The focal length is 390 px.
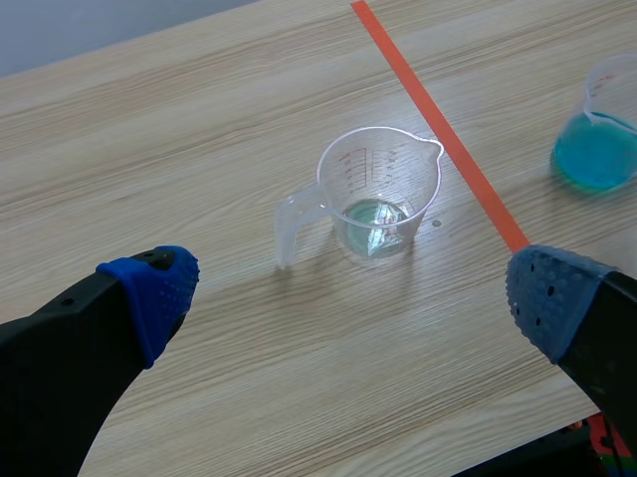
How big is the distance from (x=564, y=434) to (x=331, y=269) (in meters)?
0.222

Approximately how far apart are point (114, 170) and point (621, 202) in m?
0.516

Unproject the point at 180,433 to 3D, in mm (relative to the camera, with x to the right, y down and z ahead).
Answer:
(-113, 150, 310)

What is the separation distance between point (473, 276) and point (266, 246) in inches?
7.52

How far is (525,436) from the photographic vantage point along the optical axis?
290 mm

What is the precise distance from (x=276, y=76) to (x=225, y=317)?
0.982 ft

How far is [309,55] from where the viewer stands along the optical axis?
0.484 m

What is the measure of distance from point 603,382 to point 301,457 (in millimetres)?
265

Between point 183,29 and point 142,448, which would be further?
point 183,29

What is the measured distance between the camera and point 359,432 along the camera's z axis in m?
0.300

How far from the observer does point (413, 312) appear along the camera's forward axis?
0.336 meters

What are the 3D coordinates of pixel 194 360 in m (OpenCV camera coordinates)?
(-0.109, 0.098, 0.334)

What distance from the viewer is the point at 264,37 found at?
505 millimetres

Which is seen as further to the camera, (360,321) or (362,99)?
(362,99)

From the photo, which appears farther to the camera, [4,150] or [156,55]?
[156,55]

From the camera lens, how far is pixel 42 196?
421 mm

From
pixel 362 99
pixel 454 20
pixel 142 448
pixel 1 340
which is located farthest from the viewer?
pixel 454 20

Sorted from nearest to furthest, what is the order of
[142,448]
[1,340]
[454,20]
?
[1,340] → [142,448] → [454,20]

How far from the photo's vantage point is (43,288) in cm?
37.4

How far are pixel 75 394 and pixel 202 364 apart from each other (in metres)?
0.274

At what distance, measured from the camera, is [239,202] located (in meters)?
0.399

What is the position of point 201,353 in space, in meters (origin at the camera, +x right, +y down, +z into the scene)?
(-0.103, 0.092, 0.336)

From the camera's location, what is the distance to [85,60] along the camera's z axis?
0.513 metres
